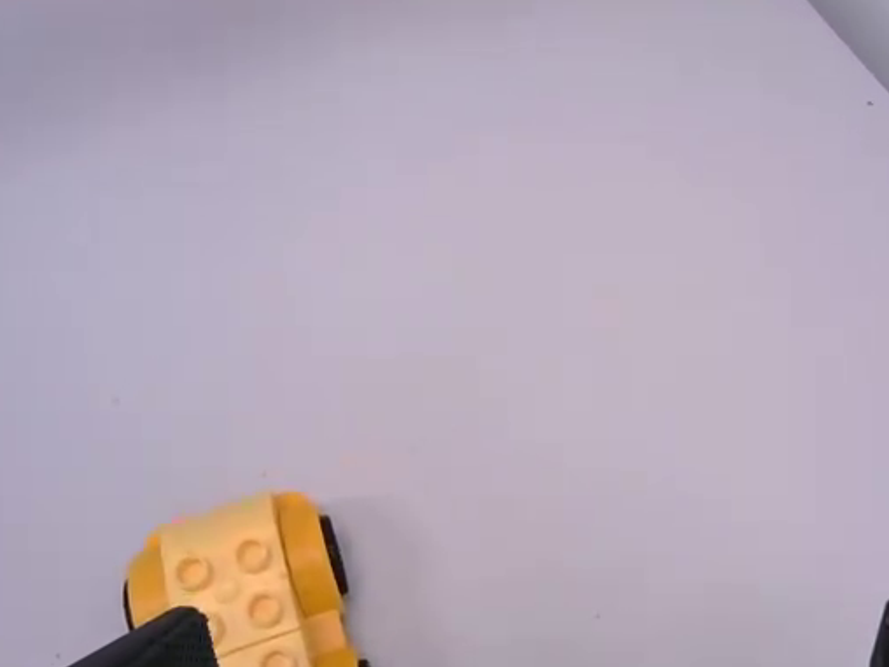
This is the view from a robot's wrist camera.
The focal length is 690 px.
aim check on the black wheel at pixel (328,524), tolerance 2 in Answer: no
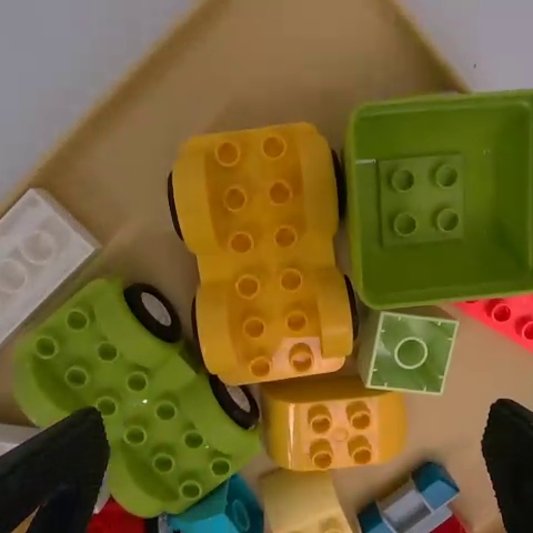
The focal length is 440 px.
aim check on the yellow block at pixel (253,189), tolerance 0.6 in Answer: no
